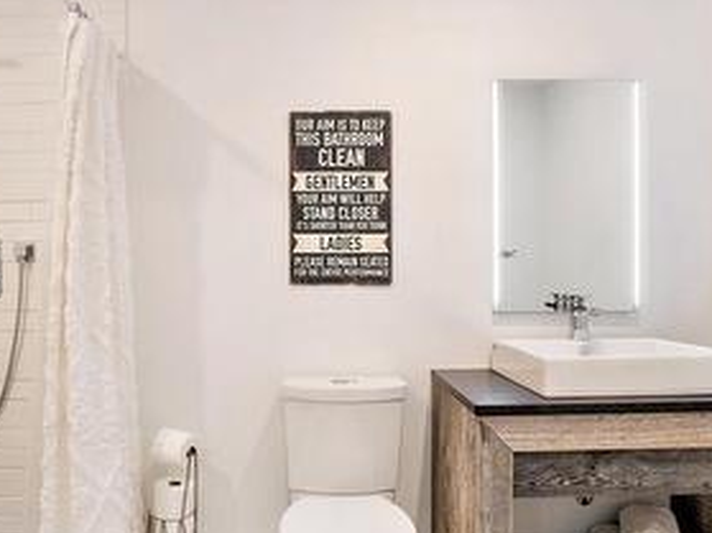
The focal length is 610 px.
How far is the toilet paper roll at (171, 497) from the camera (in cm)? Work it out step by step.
Edges: (171, 478), (171, 521)
Actual span ≈ 13.5 cm
Span in pixels = 521 − 478 = 43 px
Distance from the camera = focal length × actual span / span in pixels = 610 × 13.5 / 43 = 191.5 cm
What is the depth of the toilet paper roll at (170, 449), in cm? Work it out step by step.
Edges: (173, 428), (173, 477)
Actual span ≈ 15.6 cm
Span in pixels = 477 − 428 = 49 px
Distance from the camera = focal length × actual span / span in pixels = 610 × 15.6 / 49 = 194.2 cm
